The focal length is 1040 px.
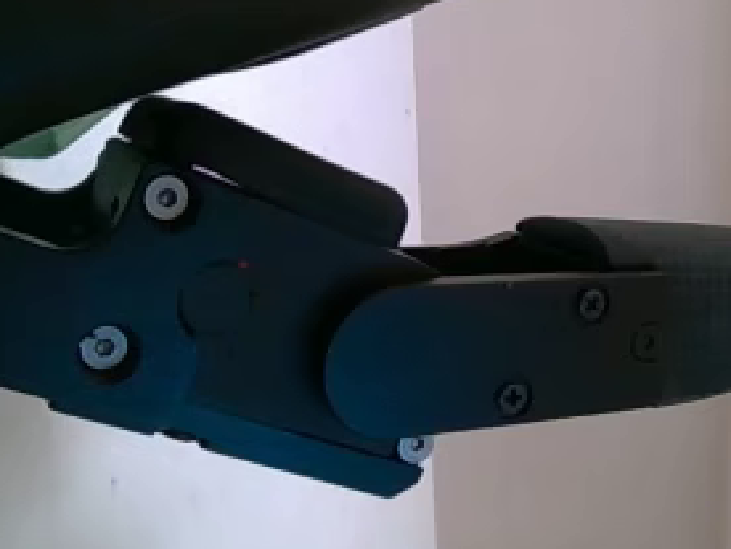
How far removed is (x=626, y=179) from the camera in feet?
1.80

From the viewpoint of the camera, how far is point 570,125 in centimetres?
54.3

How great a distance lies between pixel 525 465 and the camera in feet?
2.08

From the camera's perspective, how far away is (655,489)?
62.1cm

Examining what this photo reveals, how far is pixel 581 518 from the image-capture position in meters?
0.64

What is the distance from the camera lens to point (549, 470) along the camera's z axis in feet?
2.07
